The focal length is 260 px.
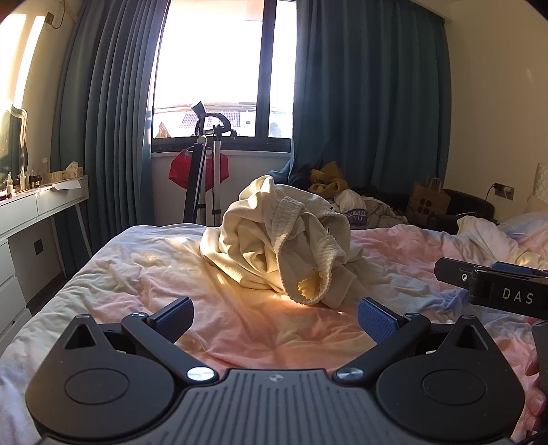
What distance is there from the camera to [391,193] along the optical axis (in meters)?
1.774

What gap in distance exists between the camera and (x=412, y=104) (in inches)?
62.00

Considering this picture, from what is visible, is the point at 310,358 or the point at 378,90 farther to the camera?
the point at 378,90

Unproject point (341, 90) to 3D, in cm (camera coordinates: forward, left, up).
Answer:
(150.5, -42.0, 102.3)

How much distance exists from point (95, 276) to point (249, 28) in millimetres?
2035

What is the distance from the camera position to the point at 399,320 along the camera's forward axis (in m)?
0.097

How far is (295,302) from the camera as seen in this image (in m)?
0.439

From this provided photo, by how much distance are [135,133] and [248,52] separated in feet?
3.387

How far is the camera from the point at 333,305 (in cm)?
43.1

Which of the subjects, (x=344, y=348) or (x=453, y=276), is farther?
(x=344, y=348)

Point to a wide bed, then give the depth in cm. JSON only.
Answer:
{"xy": [136, 267], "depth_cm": 45.8}

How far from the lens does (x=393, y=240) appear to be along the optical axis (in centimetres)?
68.9

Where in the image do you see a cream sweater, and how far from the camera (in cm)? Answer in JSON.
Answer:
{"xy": [284, 246], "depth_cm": 44.1}

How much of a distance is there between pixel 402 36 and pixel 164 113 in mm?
1976

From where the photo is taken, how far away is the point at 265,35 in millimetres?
1492

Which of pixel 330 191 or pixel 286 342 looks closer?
pixel 286 342

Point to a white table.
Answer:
(44, 205)

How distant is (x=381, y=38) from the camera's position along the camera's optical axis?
4.524 feet

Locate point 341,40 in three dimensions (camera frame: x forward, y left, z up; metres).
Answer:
(1.386, -0.443, 1.435)

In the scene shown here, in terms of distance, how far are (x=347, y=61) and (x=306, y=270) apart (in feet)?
5.541

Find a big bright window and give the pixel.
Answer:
(222, 69)
